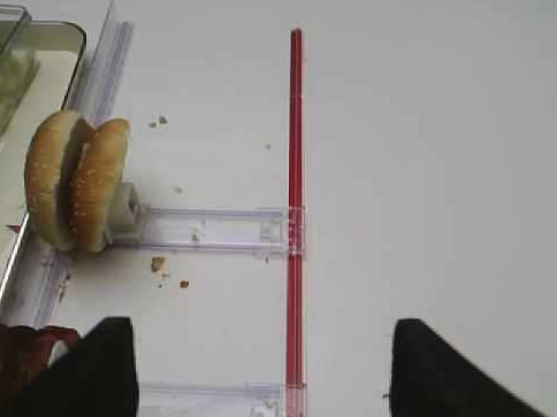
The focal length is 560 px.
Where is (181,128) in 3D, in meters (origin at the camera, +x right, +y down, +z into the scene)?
(-0.081, -0.067, 0.464)

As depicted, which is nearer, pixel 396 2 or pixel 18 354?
pixel 18 354

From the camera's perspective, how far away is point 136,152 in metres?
0.448

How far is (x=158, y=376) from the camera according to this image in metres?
0.341

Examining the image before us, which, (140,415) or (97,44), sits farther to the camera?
(97,44)

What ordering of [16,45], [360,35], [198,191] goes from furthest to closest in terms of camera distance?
[360,35] > [16,45] > [198,191]

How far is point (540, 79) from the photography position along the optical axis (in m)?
0.505

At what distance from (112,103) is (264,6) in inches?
7.55

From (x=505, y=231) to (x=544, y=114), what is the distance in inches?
5.23

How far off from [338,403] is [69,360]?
265 mm

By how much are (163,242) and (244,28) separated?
0.252 metres

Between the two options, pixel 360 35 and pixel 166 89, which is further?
pixel 360 35

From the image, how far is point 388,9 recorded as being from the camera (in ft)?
1.853

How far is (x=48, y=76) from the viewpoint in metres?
0.497

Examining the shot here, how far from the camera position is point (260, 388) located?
1.109ft

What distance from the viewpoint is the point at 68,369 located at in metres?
0.092

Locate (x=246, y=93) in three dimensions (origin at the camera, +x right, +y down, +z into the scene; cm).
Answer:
(-2.8, -10.1, 49.0)

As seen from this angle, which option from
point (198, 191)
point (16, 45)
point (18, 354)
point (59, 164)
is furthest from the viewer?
point (16, 45)

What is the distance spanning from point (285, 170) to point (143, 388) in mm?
193

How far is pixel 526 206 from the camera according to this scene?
42.4 cm

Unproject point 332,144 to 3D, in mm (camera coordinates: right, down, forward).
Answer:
(43, -52, 457)

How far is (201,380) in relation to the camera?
1.116 feet

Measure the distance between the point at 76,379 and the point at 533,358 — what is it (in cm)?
33.2
